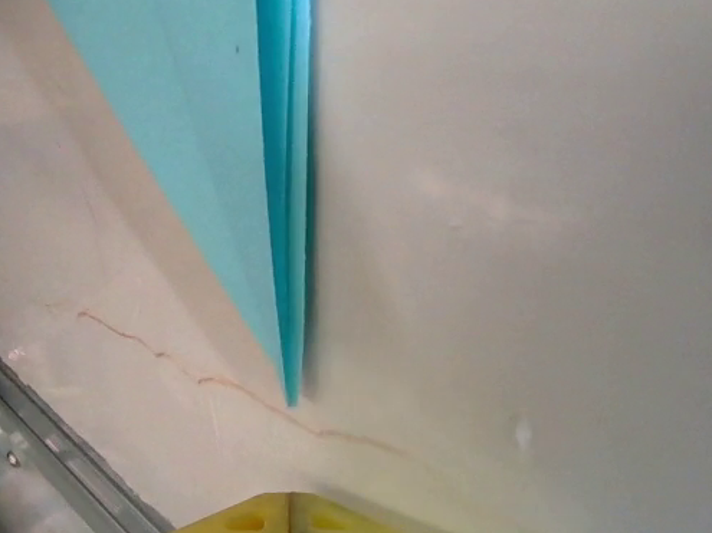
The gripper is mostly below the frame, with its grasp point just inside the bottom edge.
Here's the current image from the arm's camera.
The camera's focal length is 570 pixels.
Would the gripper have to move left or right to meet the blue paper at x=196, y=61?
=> Left, as far as I can tell.
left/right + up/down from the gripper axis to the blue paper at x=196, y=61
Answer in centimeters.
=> It's 1.2 centimeters left and 7.0 centimeters up.
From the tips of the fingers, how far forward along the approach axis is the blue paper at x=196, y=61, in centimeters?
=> That'd be 1.0 centimeters.
